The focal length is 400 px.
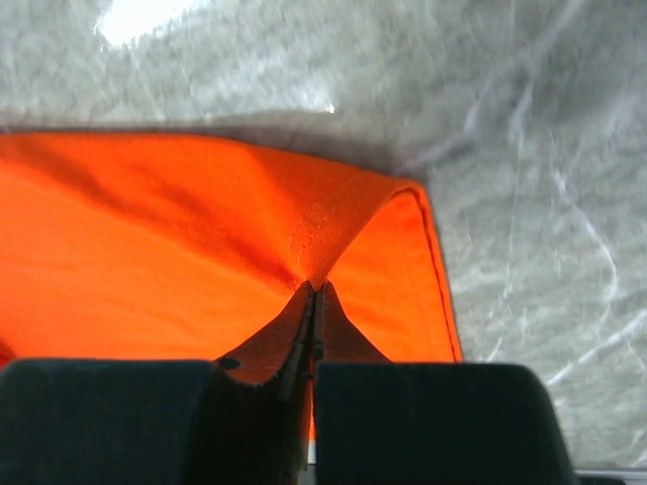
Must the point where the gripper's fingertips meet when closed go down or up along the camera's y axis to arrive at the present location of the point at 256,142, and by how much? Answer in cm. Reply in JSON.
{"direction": "up", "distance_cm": 5.8}

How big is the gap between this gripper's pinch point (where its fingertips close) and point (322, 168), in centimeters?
4.9

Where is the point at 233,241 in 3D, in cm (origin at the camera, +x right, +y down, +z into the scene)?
(-5.0, 0.1, 20.0)

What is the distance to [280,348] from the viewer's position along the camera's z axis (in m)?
0.085

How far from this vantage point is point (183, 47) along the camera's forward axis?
0.140m

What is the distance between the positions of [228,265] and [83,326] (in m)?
0.168

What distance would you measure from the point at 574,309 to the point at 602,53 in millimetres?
127

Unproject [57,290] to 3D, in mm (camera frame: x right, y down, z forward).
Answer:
(-187, 34, 268)

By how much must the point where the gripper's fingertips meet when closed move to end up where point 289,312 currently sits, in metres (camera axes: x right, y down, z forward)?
(-0.006, 0.001, -0.040)

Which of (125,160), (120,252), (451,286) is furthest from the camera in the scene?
(120,252)

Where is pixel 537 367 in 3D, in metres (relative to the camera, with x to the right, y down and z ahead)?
(0.123, 0.076, 0.236)

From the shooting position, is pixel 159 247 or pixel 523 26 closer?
pixel 523 26

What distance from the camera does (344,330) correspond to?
0.314ft

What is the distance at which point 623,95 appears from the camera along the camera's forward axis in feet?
0.416

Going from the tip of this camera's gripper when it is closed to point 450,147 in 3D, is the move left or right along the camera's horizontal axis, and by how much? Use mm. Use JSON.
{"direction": "right", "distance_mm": 50}

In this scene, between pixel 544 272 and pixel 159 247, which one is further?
pixel 159 247

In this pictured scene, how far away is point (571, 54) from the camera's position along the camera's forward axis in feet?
0.398

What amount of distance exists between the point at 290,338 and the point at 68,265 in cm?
21.8

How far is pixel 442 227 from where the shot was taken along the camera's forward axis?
0.176 metres

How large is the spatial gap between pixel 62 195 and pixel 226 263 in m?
0.087

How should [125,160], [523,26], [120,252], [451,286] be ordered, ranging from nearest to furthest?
[523,26]
[125,160]
[451,286]
[120,252]

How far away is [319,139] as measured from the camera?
0.512ft

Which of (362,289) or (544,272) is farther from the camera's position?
(362,289)

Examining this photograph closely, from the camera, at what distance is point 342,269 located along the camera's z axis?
20.4 centimetres

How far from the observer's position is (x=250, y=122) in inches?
6.15

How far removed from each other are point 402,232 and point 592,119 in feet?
0.274

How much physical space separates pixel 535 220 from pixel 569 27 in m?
0.075
